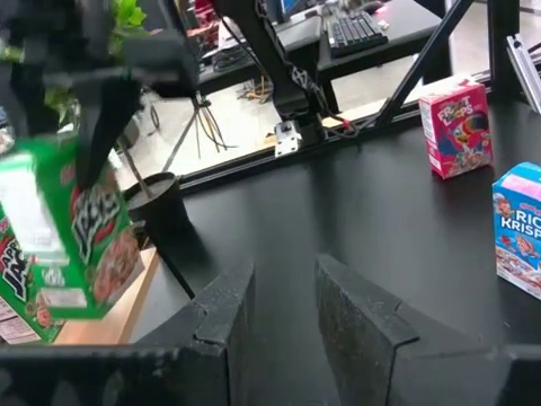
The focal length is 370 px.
**Question:** Depth reading at the point at <448, 199>?
**Answer:** Its depth is about 51.0 cm.

**Question:** What's the as-the-crow-flies distance from the point at <343, 20> to the point at <448, 199>?
**Answer:** Close to 103.0 cm.

**Question:** From the camera's point of view, is the point at <343, 20> or the point at <455, 217> farther away?
**Answer:** Farther: the point at <343, 20>

**Question:** What's the depth to the point at <193, 284>?
**Answer:** Depth: 54.6 cm.

**Question:** What's the distance to the point at <215, 327> from the camera position?
**Answer:** 6.3 cm from the camera.

**Question:** I need to know if the point at <118, 329> is closer than 68 cm to the camera. True or false?
**Answer:** True

**Question:** Any idea how far the point at <455, 217> is from the point at <215, 327>?
**Answer:** Around 48.2 cm, point to point.

**Question:** Depth estimate for the point at <414, 144>, please.
**Answer:** Looks like 65.2 cm.

